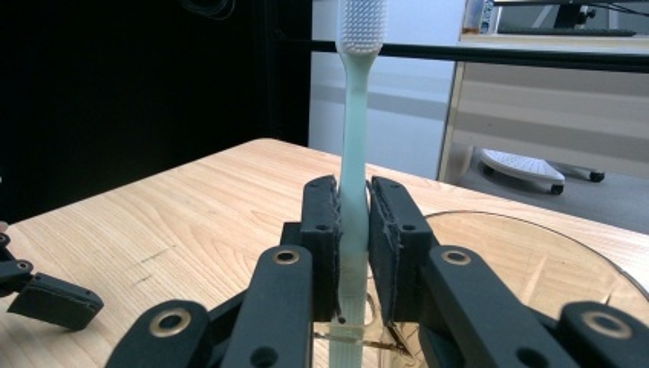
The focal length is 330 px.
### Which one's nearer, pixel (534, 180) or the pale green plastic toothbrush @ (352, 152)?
The pale green plastic toothbrush @ (352, 152) is in front.

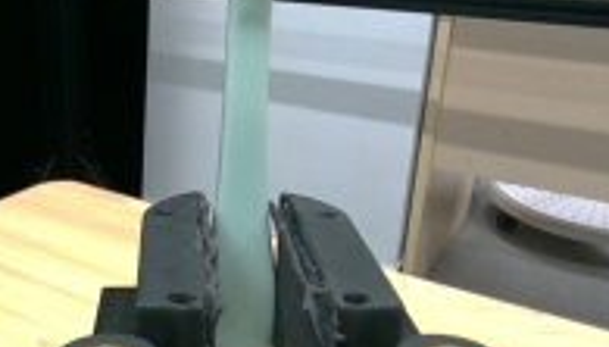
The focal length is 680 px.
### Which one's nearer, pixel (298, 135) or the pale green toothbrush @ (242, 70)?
The pale green toothbrush @ (242, 70) is in front.

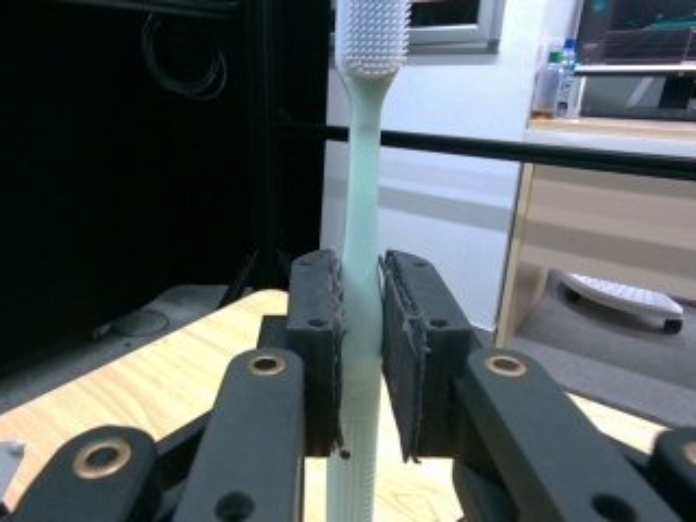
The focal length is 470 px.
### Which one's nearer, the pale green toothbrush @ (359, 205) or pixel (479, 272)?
The pale green toothbrush @ (359, 205) is in front.

